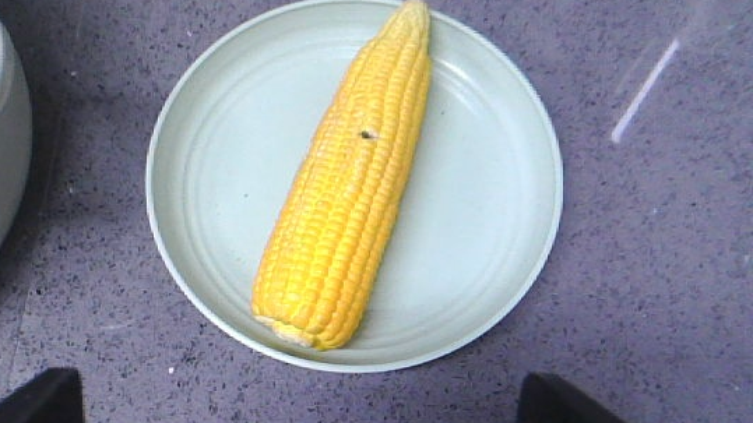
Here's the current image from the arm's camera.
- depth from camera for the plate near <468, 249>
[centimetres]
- 33.5 cm
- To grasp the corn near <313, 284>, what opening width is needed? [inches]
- 1.8 in
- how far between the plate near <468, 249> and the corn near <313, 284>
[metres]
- 0.088 m
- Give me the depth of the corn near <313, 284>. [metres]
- 0.290 m
